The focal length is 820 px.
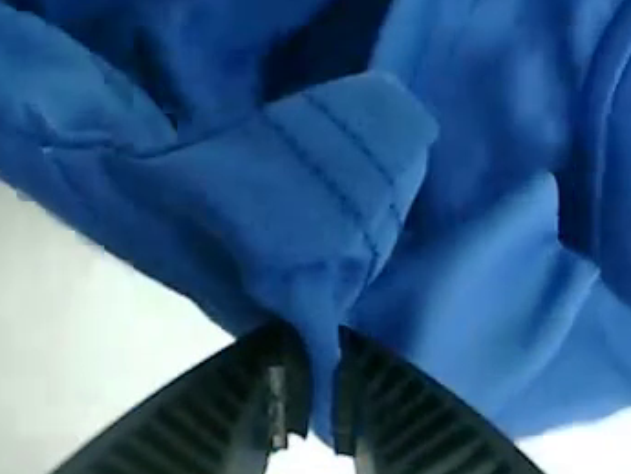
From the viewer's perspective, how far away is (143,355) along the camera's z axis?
23.7 cm

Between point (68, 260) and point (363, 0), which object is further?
point (68, 260)

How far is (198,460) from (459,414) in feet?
0.11

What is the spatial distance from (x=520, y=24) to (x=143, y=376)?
0.14 m

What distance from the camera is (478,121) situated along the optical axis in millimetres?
195

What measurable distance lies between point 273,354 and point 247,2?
0.319 ft

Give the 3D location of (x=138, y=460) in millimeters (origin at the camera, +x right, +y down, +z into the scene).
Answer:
(-21, 26, 99)

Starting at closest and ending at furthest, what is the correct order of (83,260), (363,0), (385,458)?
(385,458)
(363,0)
(83,260)

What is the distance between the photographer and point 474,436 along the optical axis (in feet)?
0.34

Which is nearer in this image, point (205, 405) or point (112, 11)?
point (205, 405)

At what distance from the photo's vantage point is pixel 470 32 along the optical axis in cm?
19.0

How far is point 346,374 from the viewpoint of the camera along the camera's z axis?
12.5 cm

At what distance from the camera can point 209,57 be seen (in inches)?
7.56

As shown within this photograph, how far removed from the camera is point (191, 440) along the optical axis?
0.339ft

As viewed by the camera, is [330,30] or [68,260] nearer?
[330,30]

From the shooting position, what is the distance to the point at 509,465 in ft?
0.32

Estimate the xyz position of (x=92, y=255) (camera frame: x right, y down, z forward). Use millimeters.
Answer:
(-60, 5, 228)

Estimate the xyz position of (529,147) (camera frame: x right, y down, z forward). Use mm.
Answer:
(51, -21, 195)

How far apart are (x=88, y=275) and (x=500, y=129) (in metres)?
0.12

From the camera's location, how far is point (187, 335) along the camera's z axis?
9.24 inches

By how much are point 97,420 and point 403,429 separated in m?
0.16

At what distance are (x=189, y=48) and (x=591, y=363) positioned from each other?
0.408 feet

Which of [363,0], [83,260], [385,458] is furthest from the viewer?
[83,260]
